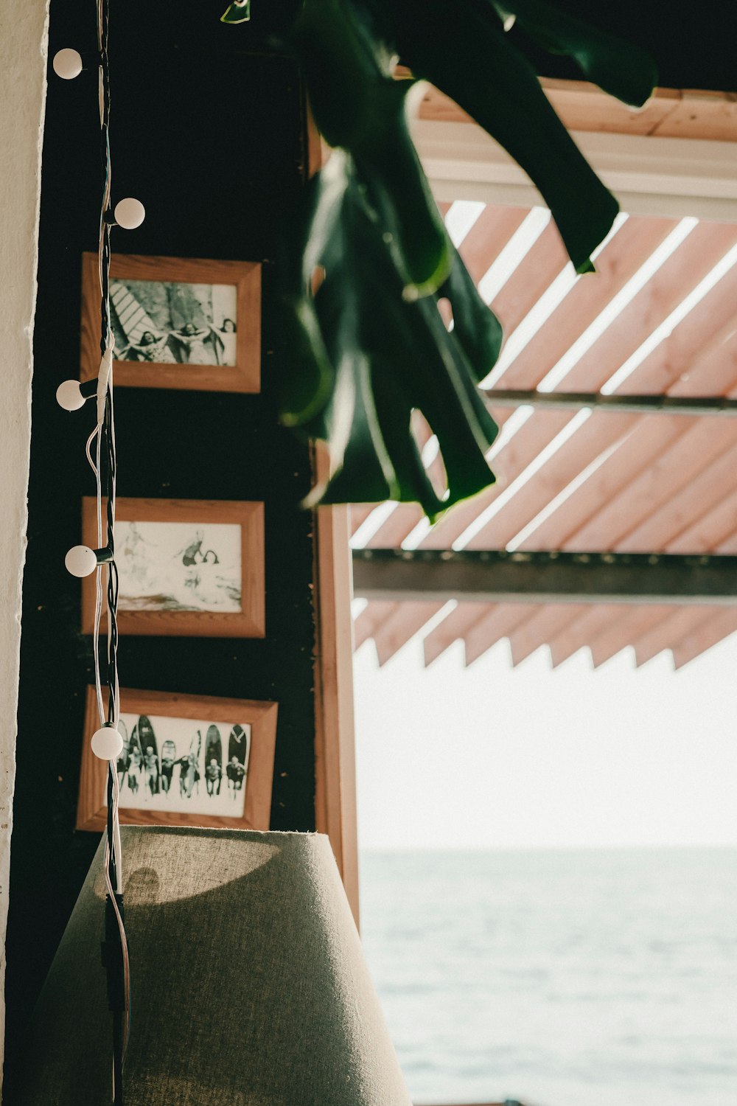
The depth of the green monstera leaf seen at (382,355) is 1.12 meters.
In the depth comparison of the framed sketch seen at (183,762) and the point at (374,346), the closer one is the point at (374,346).
Seen from the camera, the point at (446,63) lies at a depth of 1.14 meters.
The 3D distance between the framed sketch seen at (183,762) and the green monstera leaf seen at (382,355) comes to 0.81 meters.
The point at (233,162) has a depth from the camera of 1.93 meters.
